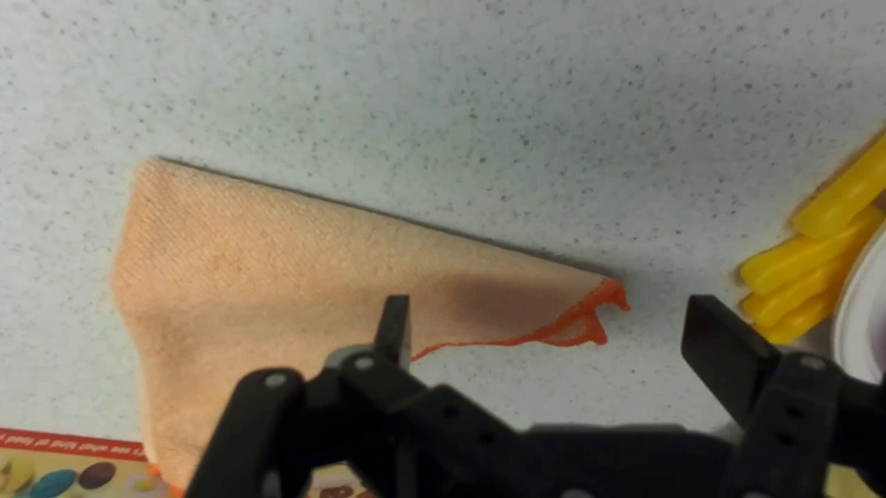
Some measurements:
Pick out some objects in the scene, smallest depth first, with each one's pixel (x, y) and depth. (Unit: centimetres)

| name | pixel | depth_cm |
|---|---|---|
| yellow plastic object | [833, 208] | 18.7 |
| yellow plastic object | [770, 270] | 20.3 |
| orange cloth | [217, 279] | 21.2 |
| yellow plastic object | [767, 310] | 21.2 |
| yellow plastic object | [817, 308] | 21.3 |

